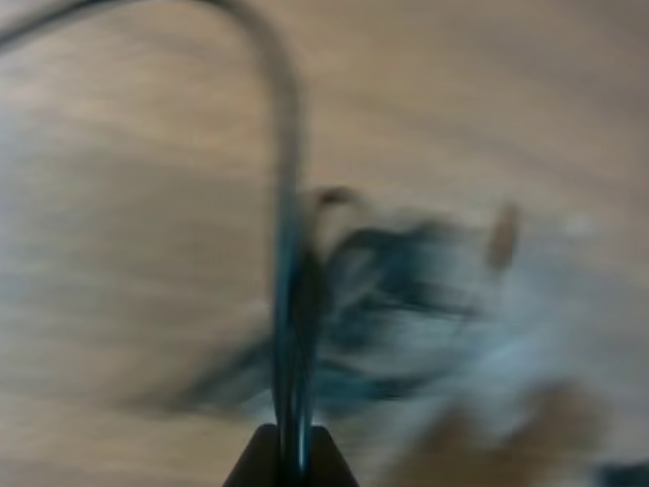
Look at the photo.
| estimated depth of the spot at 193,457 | 0.270 metres |
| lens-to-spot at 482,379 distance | 0.330 metres |
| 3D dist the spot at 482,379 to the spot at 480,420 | 0.025 metres |
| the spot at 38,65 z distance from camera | 0.240 metres |
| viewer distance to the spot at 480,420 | 0.331 metres |
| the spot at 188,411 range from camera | 0.269 metres |
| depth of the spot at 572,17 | 0.343 metres |
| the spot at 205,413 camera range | 0.272 metres |
